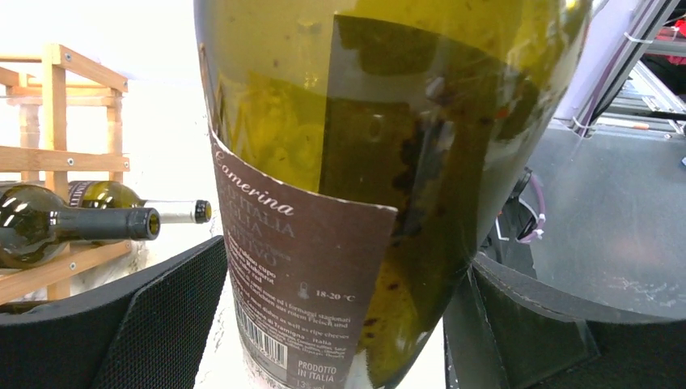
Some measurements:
What forward distance along the tool axis separates the fingertips from the wooden wine rack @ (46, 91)?
~21.7 centimeters
lateral offset of the wooden wine rack from the gripper fingers?
left: 28.2 centimeters
Need depth of the bottle @ (382, 100) from the camera.
~5.5 centimeters
What side-to-side motion aligns the claw with the bottle @ (382, 100)?
right: 1.3 centimeters
